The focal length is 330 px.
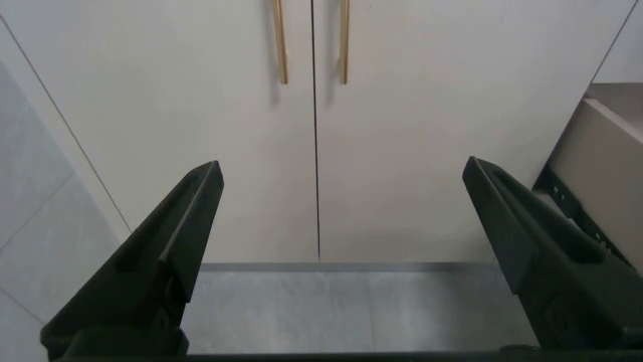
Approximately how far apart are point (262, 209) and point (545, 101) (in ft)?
1.582

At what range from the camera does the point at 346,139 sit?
50.4cm

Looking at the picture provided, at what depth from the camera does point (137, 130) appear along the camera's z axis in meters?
0.489

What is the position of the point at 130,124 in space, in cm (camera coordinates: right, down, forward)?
(-27.9, -8.8, 48.1)

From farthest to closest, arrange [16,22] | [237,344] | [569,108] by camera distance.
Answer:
[237,344] → [569,108] → [16,22]

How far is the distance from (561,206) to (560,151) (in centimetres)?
9.6

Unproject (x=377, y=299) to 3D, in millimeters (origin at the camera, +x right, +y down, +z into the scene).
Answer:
(136, 267, 757)

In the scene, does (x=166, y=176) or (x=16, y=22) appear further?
(x=166, y=176)

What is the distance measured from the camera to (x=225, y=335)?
69.8 cm

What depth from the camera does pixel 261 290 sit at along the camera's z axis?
0.773 metres

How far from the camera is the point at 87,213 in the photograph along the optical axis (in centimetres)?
56.6

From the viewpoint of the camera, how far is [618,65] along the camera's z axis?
0.438m

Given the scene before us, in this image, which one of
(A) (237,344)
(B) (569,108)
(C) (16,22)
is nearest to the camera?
(C) (16,22)

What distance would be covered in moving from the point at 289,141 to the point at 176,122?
0.168m

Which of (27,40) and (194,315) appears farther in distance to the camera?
(194,315)

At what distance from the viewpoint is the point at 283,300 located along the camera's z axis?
2.478 feet

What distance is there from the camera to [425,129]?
0.496 meters

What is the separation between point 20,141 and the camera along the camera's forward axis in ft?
1.446

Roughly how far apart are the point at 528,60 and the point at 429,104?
13.6 cm

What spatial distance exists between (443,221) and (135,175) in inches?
22.37

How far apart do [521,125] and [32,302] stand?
2.522 feet

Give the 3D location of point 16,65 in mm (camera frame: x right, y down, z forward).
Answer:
(-390, -152, 420)

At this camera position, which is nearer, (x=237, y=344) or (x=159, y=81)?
(x=159, y=81)
